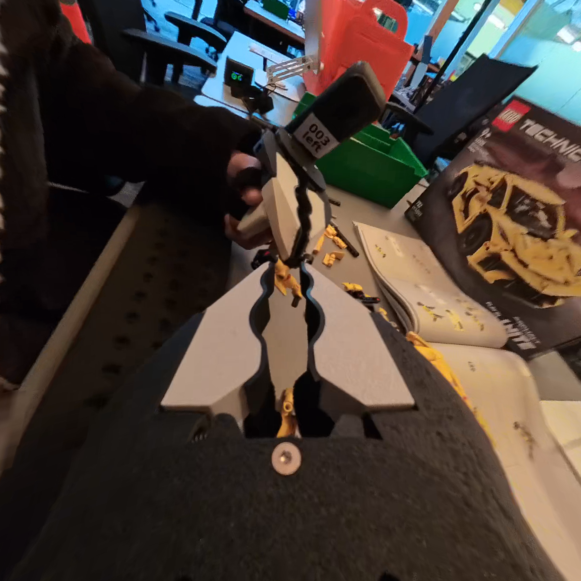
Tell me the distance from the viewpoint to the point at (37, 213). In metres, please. 0.21 m
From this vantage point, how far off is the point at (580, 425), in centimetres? 36 cm
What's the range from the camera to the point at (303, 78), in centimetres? 113 cm
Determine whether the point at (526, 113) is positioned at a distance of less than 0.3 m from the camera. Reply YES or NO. NO
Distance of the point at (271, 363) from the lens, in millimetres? 241 mm
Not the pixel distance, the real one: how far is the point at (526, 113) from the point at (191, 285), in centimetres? 60 cm
